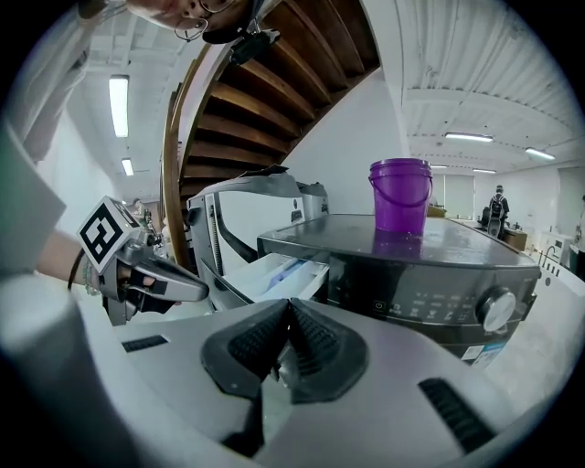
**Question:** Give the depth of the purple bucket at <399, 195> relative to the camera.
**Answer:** approx. 26.6cm

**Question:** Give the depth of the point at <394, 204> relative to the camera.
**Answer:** approx. 28.1cm

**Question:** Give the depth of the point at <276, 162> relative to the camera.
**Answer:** approx. 185.5cm

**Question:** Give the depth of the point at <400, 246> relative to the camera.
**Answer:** approx. 19.8cm

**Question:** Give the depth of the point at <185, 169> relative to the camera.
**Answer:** approx. 106.5cm

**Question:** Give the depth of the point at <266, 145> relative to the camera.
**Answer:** approx. 144.3cm

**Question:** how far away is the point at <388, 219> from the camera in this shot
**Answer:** approx. 30.4cm

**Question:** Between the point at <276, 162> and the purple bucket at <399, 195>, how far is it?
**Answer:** approx. 189.9cm

